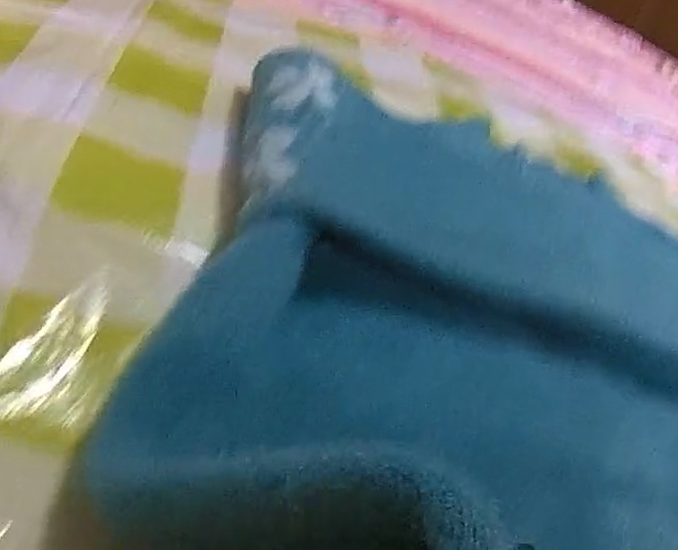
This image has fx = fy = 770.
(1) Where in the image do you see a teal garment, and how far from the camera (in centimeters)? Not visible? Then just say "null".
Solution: <472, 326>, 34.0 cm
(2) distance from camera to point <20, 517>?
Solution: Estimated at 20.3 cm.
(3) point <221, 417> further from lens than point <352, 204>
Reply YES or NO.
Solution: NO
